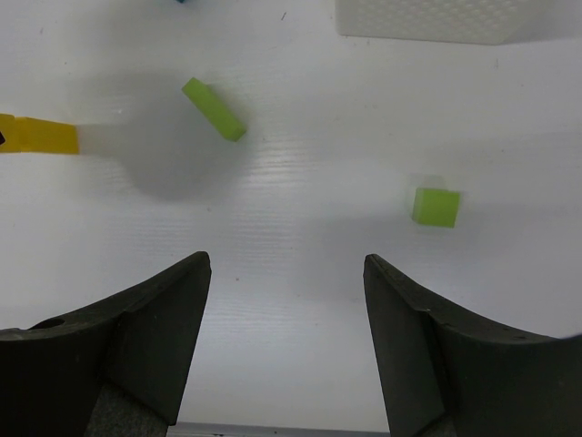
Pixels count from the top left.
[request] To pass between the lime-green block at (196,91) and the narrow yellow block at (41,136) without going around either, which side of the lime-green block at (196,91) should the fingers skim past, right or left?
[reply] Left
[request] A card covers exactly one half of the image, left or right. Which half must it be if the lime-green block at (196,91) is hidden?
[reply] Left
[request] Do you agree or disagree: the gripper isn't to the left of the narrow yellow block at (41,136) in the wrist camera image.
[reply] Agree
